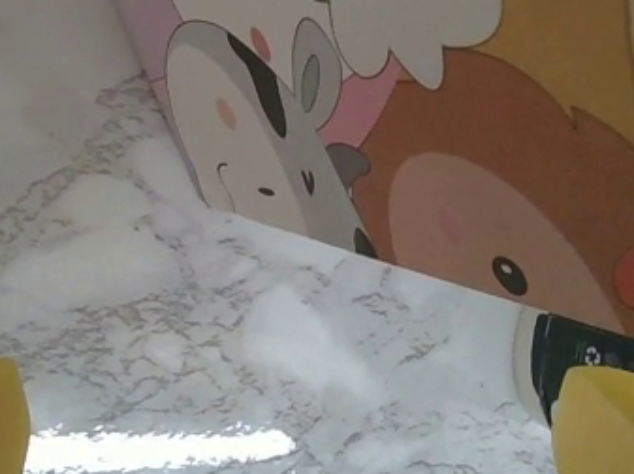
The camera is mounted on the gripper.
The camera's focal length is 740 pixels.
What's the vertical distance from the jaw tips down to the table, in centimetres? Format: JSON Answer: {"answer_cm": 6.6}
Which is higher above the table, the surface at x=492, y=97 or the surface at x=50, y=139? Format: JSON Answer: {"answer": "surface at x=492, y=97"}
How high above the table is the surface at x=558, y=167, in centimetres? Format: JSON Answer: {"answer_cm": 9.7}
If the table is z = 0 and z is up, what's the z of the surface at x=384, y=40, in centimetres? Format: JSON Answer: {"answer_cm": 7.8}
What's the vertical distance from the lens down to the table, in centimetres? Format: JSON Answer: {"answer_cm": 14.5}
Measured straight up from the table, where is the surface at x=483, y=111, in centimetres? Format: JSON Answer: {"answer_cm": 9.0}
